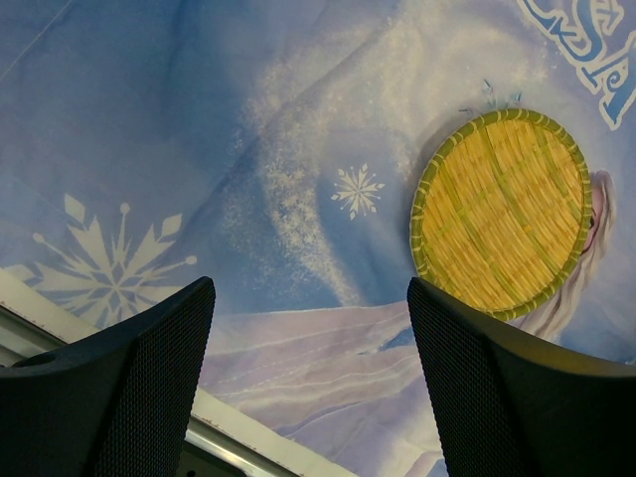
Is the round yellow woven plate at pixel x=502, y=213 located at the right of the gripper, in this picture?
yes
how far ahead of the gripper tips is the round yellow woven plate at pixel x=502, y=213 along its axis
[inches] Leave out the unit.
5.8
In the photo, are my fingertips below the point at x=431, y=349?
no
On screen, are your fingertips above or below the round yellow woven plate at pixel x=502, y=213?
below
